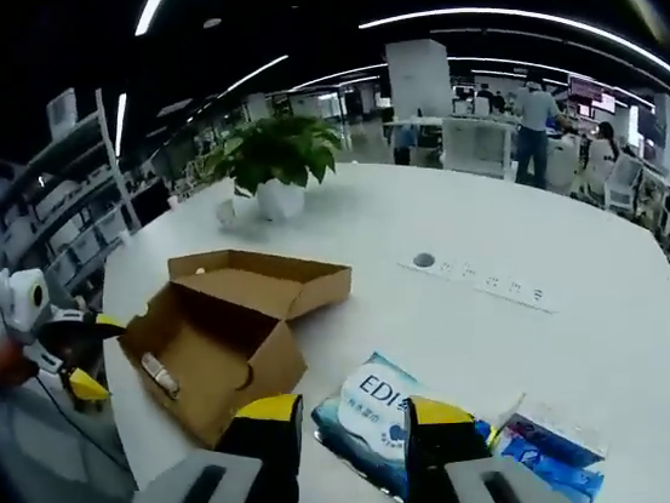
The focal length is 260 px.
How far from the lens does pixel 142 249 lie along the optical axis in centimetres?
92.6

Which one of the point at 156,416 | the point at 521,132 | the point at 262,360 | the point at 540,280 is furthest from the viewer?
the point at 521,132

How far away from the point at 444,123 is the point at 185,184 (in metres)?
4.87

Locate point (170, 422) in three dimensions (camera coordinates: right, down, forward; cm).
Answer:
(-24.5, 23.3, 25.0)

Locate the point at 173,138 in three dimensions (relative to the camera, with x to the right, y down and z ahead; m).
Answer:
(-3.762, -2.721, 4.710)

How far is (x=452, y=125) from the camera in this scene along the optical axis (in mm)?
1432

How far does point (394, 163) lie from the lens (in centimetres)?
396.0

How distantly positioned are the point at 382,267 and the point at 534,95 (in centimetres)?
257.2

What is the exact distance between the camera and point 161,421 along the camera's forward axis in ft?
0.82

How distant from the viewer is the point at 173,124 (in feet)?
14.98

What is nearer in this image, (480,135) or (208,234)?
(208,234)

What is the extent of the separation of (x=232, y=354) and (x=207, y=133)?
20.883 ft

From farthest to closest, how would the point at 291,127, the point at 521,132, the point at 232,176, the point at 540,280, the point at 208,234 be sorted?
1. the point at 521,132
2. the point at 208,234
3. the point at 232,176
4. the point at 291,127
5. the point at 540,280

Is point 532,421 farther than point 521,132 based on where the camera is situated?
No

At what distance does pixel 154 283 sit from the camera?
2.018 ft

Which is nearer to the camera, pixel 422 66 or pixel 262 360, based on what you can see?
pixel 262 360

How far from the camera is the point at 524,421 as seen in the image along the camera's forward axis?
0.439 ft

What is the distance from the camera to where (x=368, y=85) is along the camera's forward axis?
4.99 metres

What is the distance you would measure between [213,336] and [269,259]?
0.576 ft

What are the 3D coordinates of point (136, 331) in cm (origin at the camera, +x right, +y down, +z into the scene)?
(-34.8, 12.4, 32.9)

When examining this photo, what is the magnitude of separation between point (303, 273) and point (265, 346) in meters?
0.21

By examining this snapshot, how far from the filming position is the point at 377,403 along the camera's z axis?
0.19 meters

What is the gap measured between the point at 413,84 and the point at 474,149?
4.04 m
